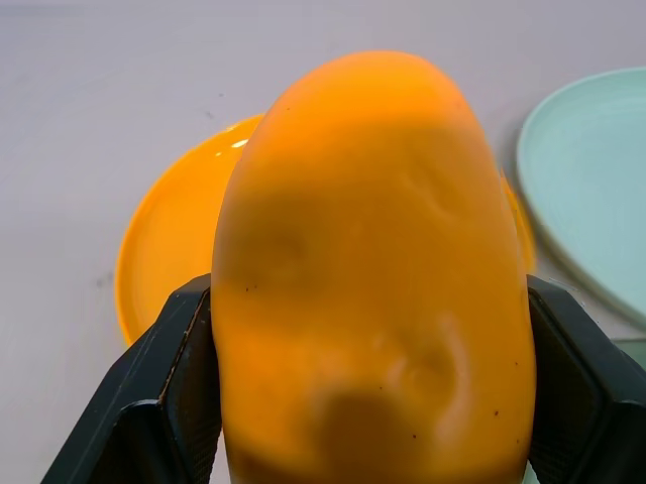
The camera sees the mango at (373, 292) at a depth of 6.3 centimeters.
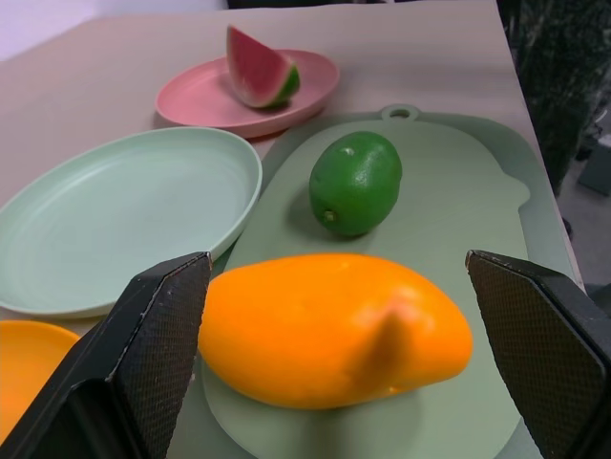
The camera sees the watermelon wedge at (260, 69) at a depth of 34.3 centimeters.
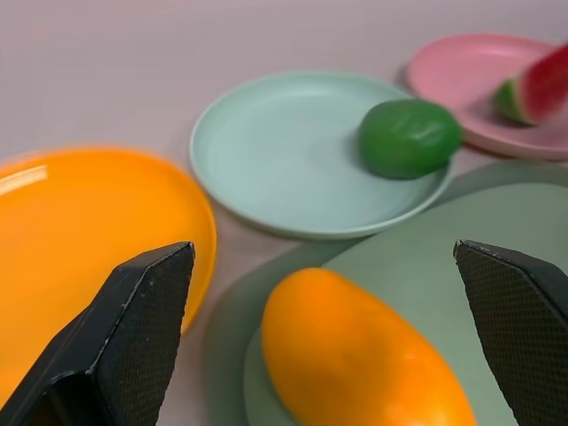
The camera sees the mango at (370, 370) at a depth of 14.9 centimeters.
